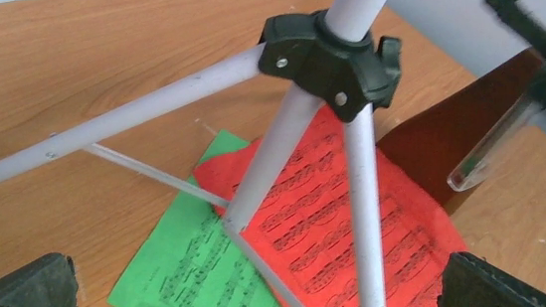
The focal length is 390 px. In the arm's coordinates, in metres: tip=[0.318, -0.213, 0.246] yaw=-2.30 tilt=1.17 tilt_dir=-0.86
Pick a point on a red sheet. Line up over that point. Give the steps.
Red sheet: pixel (406, 233)
Going straight down, the gripper lands: below the picture
Error right in the picture ≈ 0.229 m
Error up in the picture ≈ 0.154 m
Picture right, in the arm's axes = (cos(yaw), sin(yaw)) = (cos(-2.30), sin(-2.30)) = (-0.666, -0.746)
Picture up, in the arm's axes = (-sin(yaw), cos(yaw)) = (0.746, -0.666)
Move = error right × picture right + error up × picture up = 0.229 × (-0.666, -0.746) + 0.154 × (0.746, -0.666) = (-0.038, -0.273) m
Target = tip + move = (0.318, -0.213) + (-0.038, -0.273) = (0.280, -0.486) m
Distance to move = √((-0.038)² + (-0.273)²) = 0.276 m
Lined up already (within 0.02 m)? 0.276 ≥ 0.02, so no
